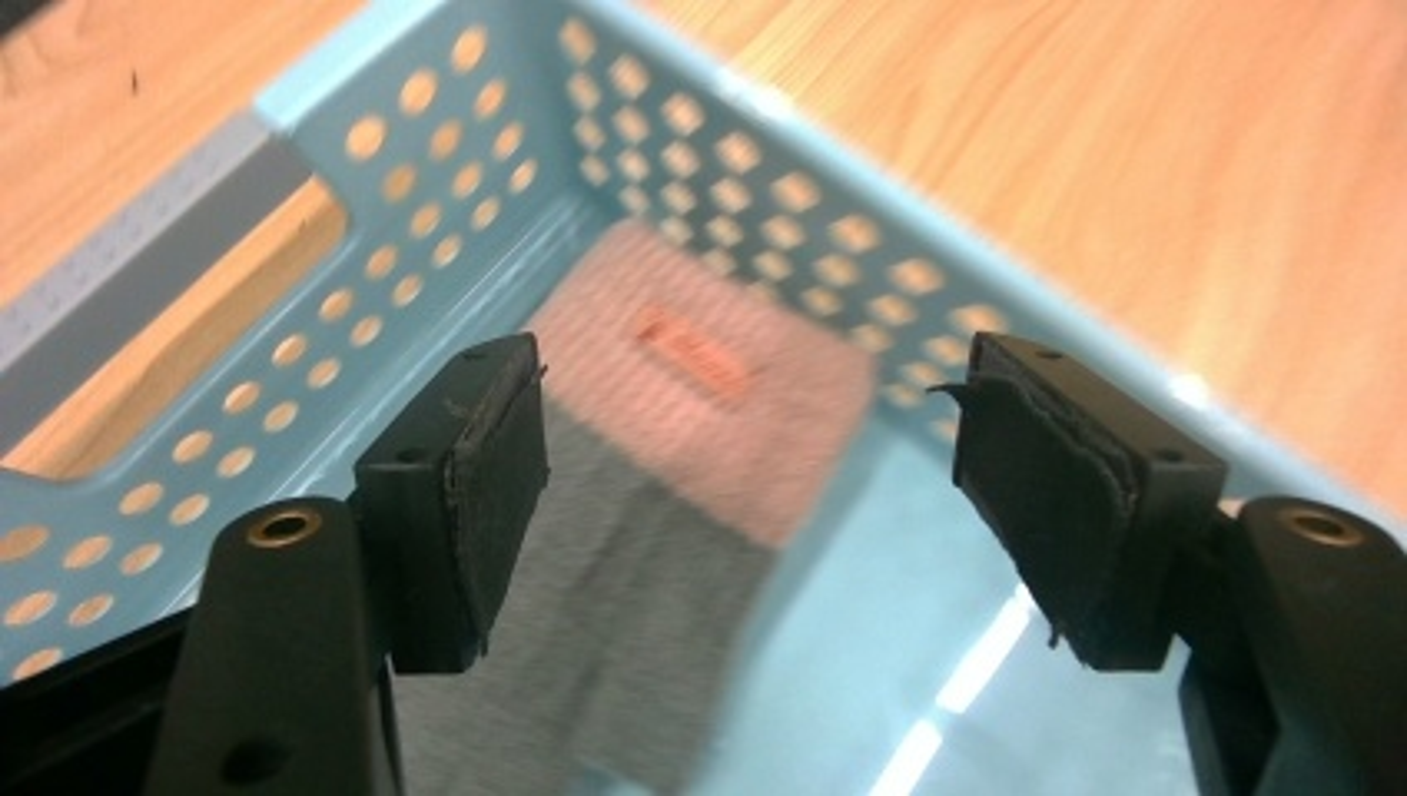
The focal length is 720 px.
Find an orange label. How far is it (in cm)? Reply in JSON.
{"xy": [671, 339], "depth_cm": 21.2}
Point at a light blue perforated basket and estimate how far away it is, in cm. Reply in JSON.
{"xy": [499, 124], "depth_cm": 18.0}
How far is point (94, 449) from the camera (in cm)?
20.8
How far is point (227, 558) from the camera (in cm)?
6.7
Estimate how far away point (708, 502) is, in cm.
20.1
